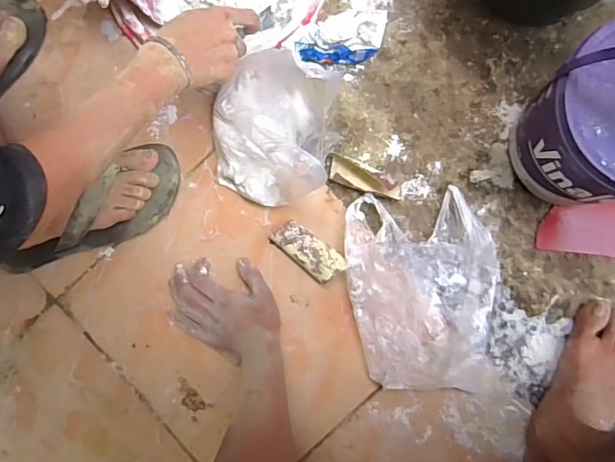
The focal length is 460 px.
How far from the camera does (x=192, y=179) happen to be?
0.666m

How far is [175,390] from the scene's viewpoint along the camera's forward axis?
2.174ft

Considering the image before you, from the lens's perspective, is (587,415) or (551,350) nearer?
(587,415)

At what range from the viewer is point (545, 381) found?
0.627 m

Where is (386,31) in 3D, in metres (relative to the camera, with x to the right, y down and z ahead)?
(0.111, -0.282, 0.657)

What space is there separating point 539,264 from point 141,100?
1.789 feet

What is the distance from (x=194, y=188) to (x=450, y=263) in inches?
14.67

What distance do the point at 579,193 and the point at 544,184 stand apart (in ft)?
0.146

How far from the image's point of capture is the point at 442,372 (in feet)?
2.033

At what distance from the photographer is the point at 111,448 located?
66.4 centimetres

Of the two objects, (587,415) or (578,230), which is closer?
(587,415)

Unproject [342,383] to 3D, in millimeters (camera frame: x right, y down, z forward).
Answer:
(49, 210, 640)

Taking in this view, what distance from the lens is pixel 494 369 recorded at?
629mm

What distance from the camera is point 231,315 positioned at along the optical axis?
615mm

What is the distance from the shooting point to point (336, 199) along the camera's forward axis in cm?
65.1

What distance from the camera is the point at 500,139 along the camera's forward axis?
2.116 ft

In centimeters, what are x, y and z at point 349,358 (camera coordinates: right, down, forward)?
(5.7, 17.4, 63.7)

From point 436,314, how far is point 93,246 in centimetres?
49.2

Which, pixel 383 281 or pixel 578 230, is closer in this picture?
pixel 383 281

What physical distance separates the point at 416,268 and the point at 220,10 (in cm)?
40.3

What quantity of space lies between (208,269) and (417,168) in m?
0.323
